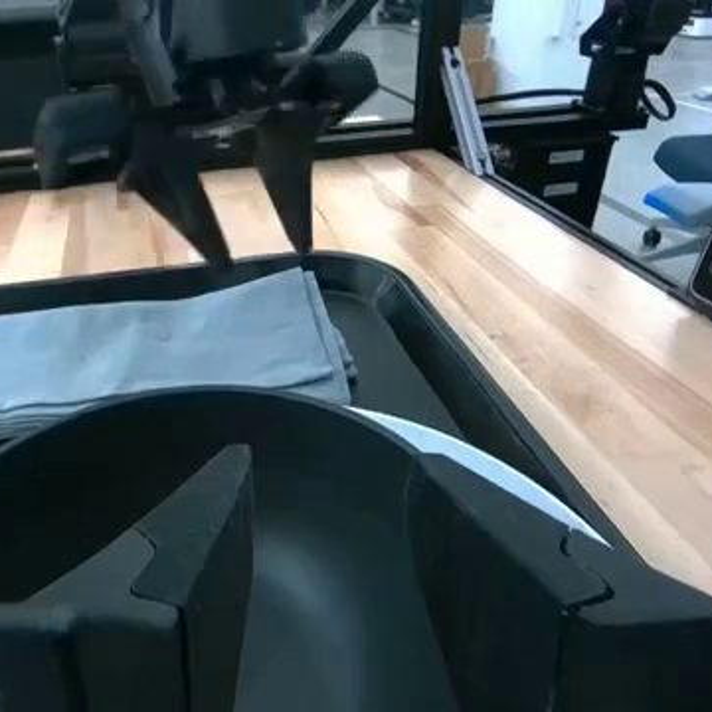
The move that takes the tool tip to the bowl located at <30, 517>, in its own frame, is 9.0 centimetres left, 6.5 centimetres down and 8.4 centimetres forward.
